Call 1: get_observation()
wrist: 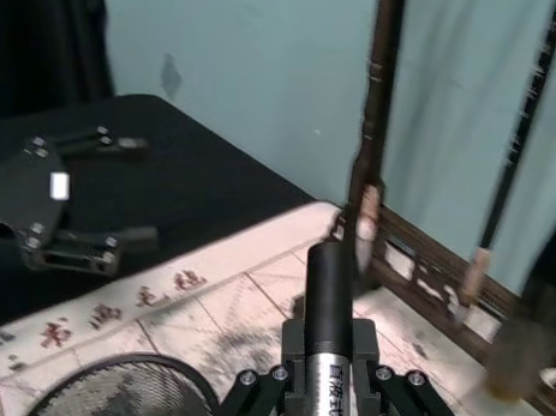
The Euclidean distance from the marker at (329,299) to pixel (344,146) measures thirty-three centimetres.
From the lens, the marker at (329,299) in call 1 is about sixteen centimetres away.
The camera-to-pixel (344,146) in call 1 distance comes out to forty-eight centimetres.
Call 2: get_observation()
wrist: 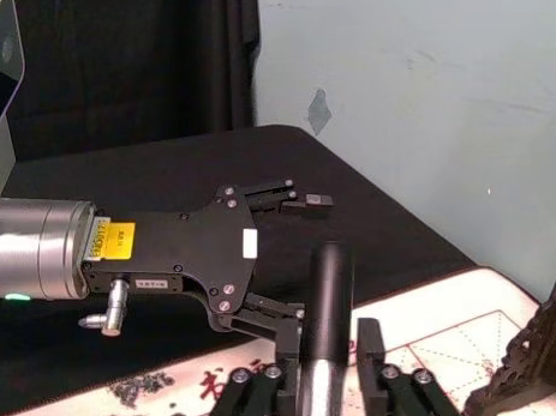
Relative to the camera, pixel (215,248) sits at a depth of twenty-eight centimetres.
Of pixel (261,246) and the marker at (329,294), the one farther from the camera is pixel (261,246).
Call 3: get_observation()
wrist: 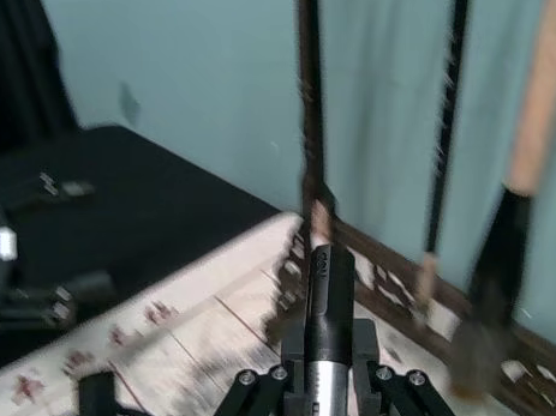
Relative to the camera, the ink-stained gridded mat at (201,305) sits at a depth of thirty-nine centimetres.
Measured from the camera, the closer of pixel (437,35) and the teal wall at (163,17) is pixel (437,35).
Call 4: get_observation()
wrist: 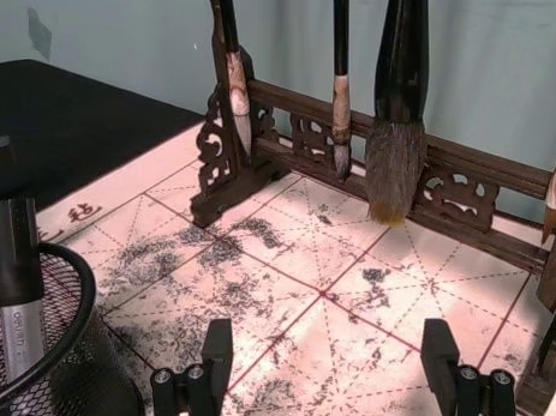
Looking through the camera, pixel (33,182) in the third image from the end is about sixty-three centimetres away.
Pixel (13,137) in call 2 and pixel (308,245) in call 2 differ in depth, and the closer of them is pixel (308,245) in call 2.
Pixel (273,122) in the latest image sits thirty-six centimetres from the camera.
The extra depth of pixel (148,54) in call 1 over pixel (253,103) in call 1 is eighteen centimetres.
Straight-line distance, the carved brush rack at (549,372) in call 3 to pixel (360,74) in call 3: twenty-five centimetres.
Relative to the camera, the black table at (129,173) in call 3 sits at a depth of fifty-seven centimetres.
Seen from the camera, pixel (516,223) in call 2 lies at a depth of forty-two centimetres.
